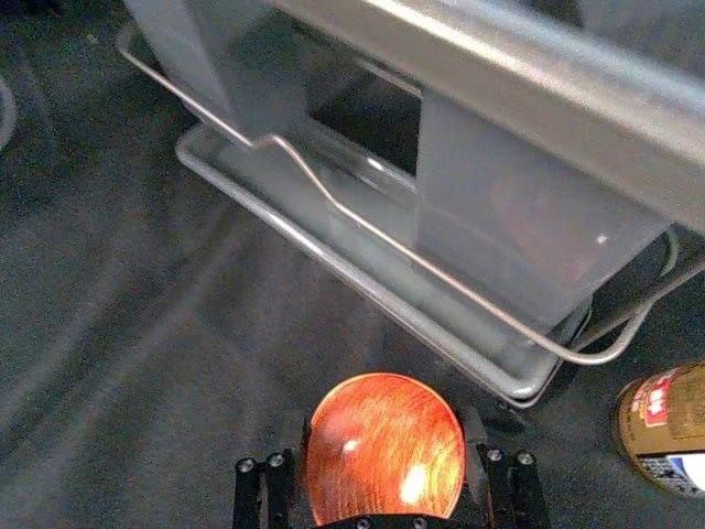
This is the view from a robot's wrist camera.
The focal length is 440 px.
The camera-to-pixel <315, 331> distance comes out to 21.9 cm.
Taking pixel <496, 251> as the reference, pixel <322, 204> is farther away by 11.1 cm.
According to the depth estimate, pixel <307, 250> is 22.3 cm from the camera.
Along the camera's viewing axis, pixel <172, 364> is 21.9 cm out.
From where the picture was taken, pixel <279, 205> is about 24.2 cm away.
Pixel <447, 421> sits 15.0 cm from the camera.
